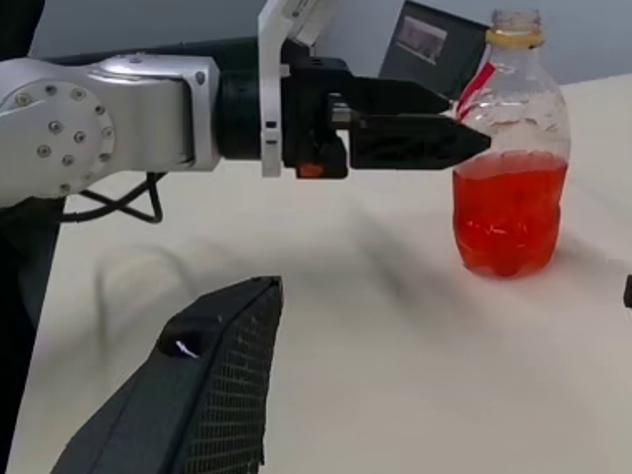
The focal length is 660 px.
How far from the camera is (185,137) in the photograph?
1.133 ft

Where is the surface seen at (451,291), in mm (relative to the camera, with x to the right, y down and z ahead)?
(82, 33, 388)

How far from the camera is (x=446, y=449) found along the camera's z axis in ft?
0.91

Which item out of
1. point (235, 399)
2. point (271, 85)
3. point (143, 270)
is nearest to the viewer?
point (235, 399)

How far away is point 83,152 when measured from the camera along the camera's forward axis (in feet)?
1.06

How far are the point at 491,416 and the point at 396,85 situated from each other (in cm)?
17.3

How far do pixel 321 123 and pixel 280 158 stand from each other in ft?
0.09

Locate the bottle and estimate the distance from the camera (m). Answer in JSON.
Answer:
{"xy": [511, 158], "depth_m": 0.355}

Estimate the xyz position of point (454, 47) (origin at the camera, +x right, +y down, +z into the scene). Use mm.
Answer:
(192, -261, 888)

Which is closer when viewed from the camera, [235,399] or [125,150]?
[235,399]

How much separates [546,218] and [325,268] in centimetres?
14.2

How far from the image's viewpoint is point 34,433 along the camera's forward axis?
1.044ft

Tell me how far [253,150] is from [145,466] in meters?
0.29

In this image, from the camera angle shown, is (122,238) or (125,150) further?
(122,238)

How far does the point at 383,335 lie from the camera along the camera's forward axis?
1.168 ft

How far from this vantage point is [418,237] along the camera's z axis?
453mm

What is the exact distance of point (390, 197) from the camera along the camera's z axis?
20.32 inches

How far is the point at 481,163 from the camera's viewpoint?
35.8cm
